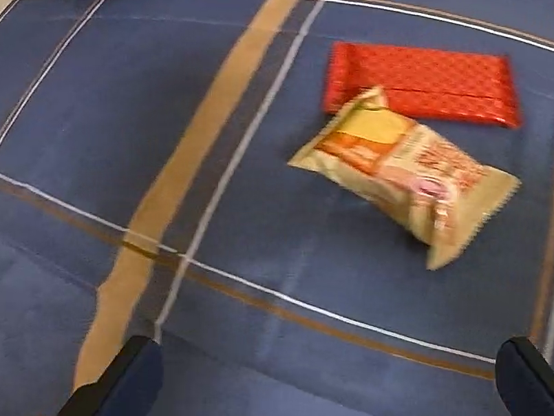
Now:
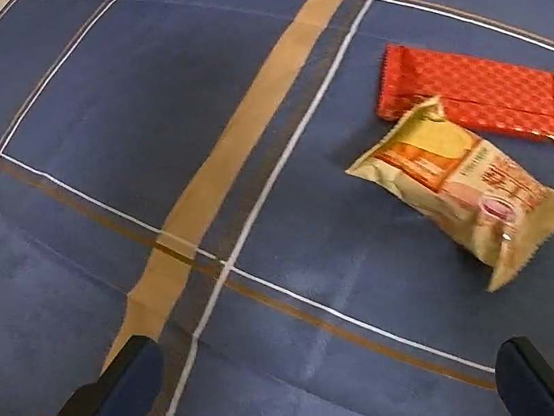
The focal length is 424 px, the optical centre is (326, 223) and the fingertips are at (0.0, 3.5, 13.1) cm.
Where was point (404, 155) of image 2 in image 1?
[341, 144]
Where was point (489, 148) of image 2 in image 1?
[425, 131]
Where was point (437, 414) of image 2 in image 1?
[388, 392]
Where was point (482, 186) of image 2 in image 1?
[415, 167]
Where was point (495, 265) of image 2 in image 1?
[434, 243]
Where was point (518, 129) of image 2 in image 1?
[463, 114]
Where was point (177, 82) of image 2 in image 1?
[142, 92]
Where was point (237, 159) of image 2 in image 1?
[195, 159]
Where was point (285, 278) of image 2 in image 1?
[239, 267]
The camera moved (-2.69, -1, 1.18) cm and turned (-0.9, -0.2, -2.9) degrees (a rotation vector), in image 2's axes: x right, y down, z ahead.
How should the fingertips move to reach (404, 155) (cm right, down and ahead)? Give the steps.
Same point in image 1: (341, 144)
Lens distortion: small
Corrected for the turn = (341, 144) rotated by (0.9, 0.2, 2.9) degrees = (347, 138)
Shift in x = 347 - 404 = -57 px
Pixels from centre = 347 - 326 = 21 px
Depth = (focal length × move right - pixels from centre × move ahead) / shift = (424 × (-2.69) - 21 × 1.18) / (-57) = (-1140.56 - 24.78) / (-57) = -1165.34 / (-57) = 20.4 cm
Right of the camera = (x - centre x) × depth / focal length = (404 - 326) × 20.4 / 424 = 3.8 cm
Down from the camera = (y - centre y) × depth / focal length = (155 - 223) × 20.4 / 424 = -3.3 cm
Offset = (right, down, depth) - fingertips = (3.8, -3.3, 20.4) - (0.0, 3.5, 13.1) = (3.8, -6.8, 7.3) cm
Between the fingers? no
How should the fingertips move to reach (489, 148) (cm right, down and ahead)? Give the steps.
Same point in image 1: (425, 131)
Lens distortion: too large to triangulate
Estimated depth ≈ 19.6 cm
Right of the camera ≈ 8.0 cm
Down from the camera ≈ -3.7 cm
Offset = (right, down, depth) - fingertips = (8.0, -3.7, 19.6) - (0.0, 3.5, 13.1) = (8.0, -7.2, 6.5) cm
Between the fingers? no
